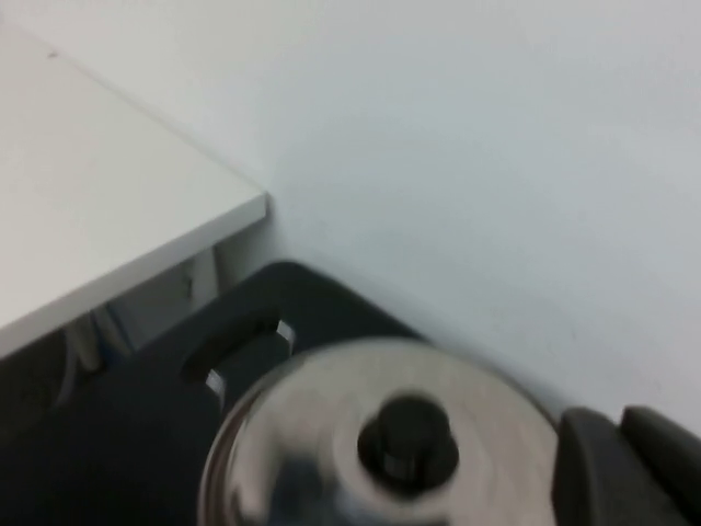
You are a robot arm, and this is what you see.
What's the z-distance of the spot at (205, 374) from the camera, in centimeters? approximately 54.4 centimeters
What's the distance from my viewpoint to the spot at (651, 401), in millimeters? approximately 518 millimeters
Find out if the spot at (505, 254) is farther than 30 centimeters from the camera yes
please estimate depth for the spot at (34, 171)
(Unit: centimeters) approximately 71.8 centimeters
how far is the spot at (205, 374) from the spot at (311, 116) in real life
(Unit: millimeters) approximately 251 millimeters
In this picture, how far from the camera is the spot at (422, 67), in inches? approximately 19.6 inches
